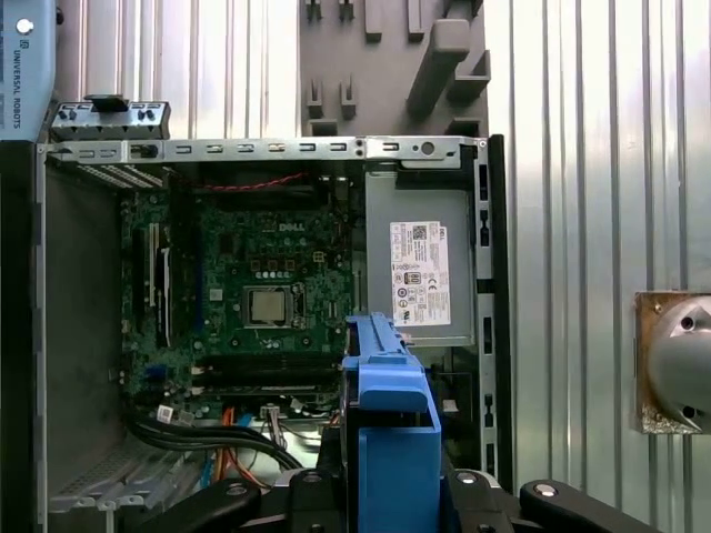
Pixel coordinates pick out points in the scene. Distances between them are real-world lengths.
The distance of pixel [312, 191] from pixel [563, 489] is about 11 in.
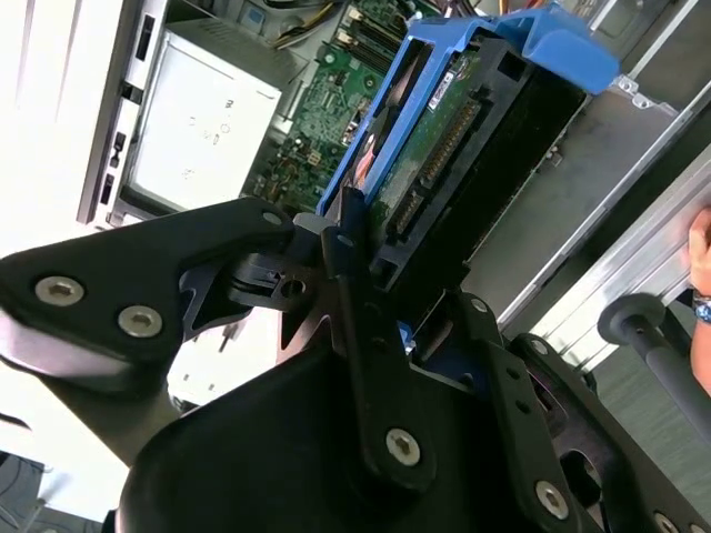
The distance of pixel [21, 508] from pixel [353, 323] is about 110 in.
